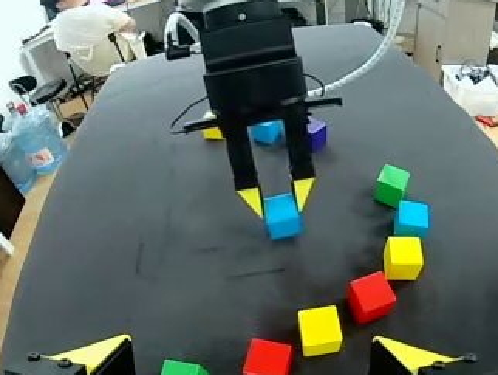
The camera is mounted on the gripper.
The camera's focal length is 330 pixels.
**Question:** Which way does the red cube at (370, 293) need to move, left or right, to be horizontally centred in the photo?
A: left
B: right
**Answer:** A: left

**Question:** Is the yellow cube at (319, 323) too wide for gripper fingers that max out at 50 mm?
A: No
B: Yes
**Answer:** A: No

**Question:** Tell me the move, in the camera's own directions (left/right, up/down, forward/back), that brings the yellow cube at (319, 323) to where the red cube at (370, 293) is.
A: right: 44 mm; up: 20 mm; forward: 9 mm
B: left: 44 mm; up: 20 mm; forward: 9 mm
**Answer:** A: right: 44 mm; up: 20 mm; forward: 9 mm

